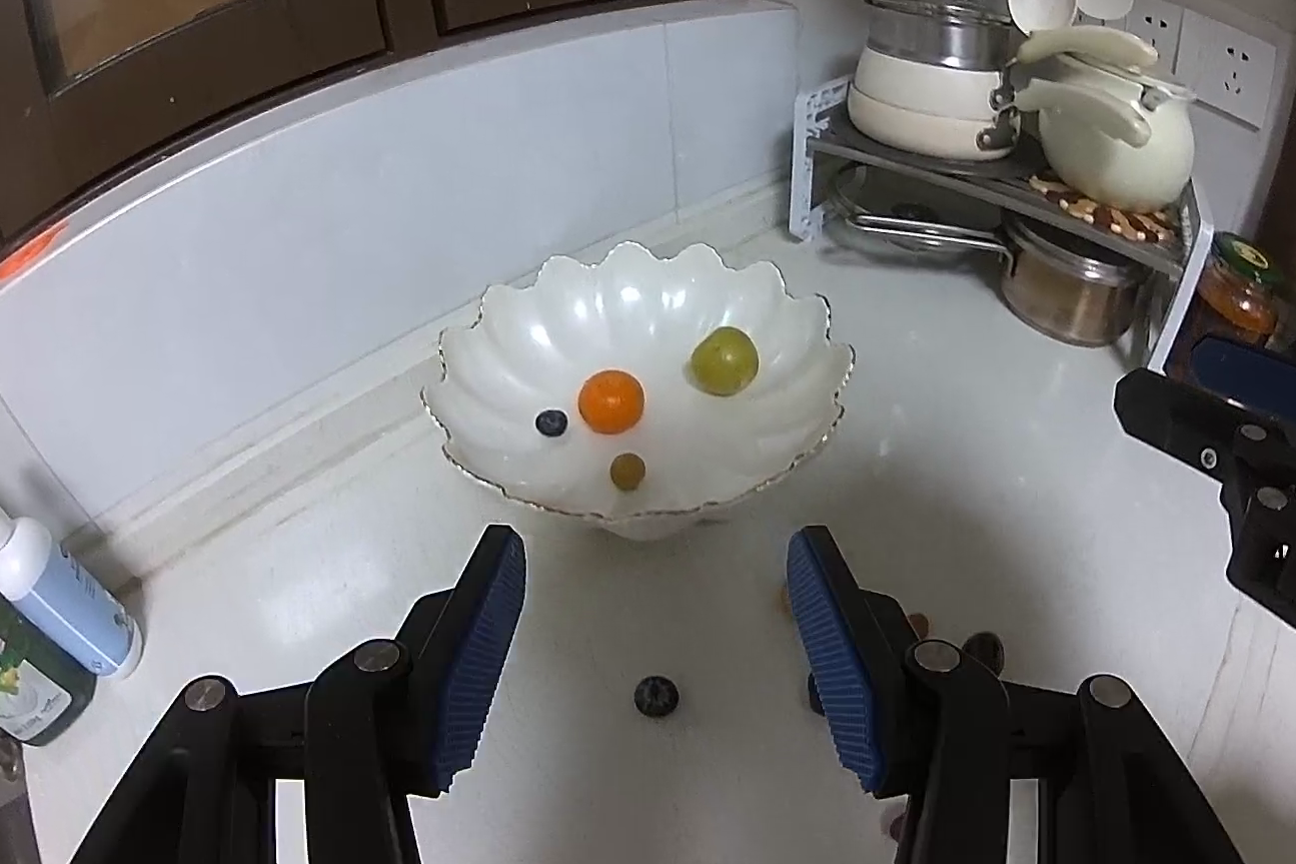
The small olive-coloured fruit at (x=626, y=470) and the white scalloped bowl: which one is nearer to the camera?
1. the small olive-coloured fruit
2. the white scalloped bowl
=> 1.
Who's closer to the camera, the blueberry or the orange fruit at (x=610, y=399)?
1. the blueberry
2. the orange fruit
=> 1.
Quick one: depth of the green fruit at (x=722, y=358)?
1. 17 in
2. 30 in
=> 1.
Before I pick it up, is the green fruit at (x=722, y=358) wider than 4 in?
1. No
2. Yes
=> 1.
